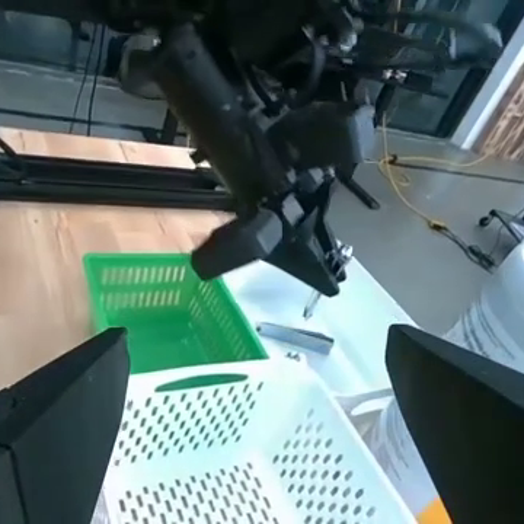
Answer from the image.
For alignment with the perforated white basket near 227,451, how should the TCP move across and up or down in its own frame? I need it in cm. 0.5 to the left, then 18.8 down
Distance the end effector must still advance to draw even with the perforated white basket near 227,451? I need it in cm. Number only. 17.0
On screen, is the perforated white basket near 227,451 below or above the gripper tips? below
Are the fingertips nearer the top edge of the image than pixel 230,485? yes
